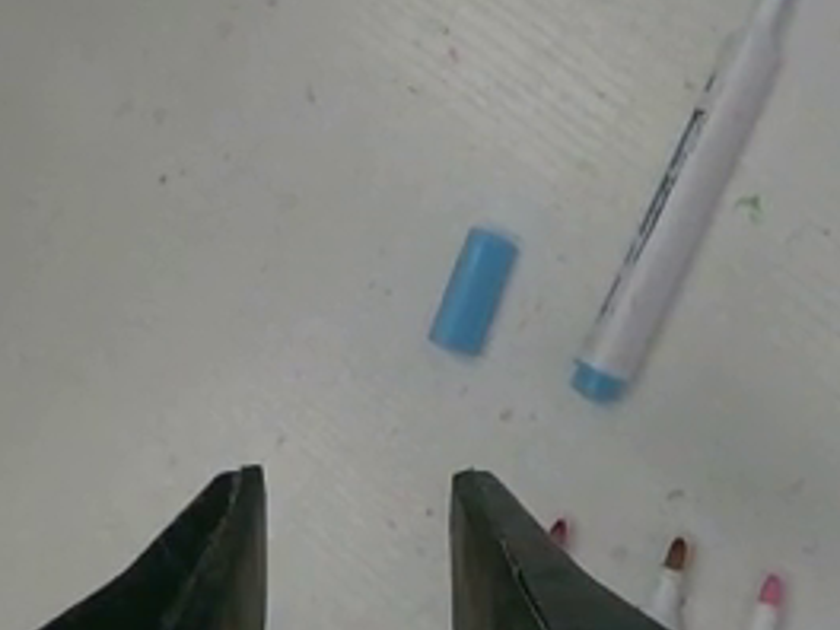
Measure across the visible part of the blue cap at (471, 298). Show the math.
Physical span ≈ 3.0 cm
Edge pixels: (452, 351), (495, 235)
Span in pixels = sqrt((495 - 452)^2 + (351 - 235)^2) = 124 px
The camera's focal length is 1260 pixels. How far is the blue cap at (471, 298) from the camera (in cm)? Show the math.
Distance from the camera = focal length * physical span / span in pixels = 1260 * 3.0 / 124 = 30.5 cm
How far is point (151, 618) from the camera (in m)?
0.10
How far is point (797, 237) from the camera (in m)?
0.29
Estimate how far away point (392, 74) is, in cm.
33.0
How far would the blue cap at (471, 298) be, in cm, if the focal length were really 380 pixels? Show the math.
Distance from the camera = focal length * physical span / span in pixels = 380 * 3.0 / 124 = 9.2 cm
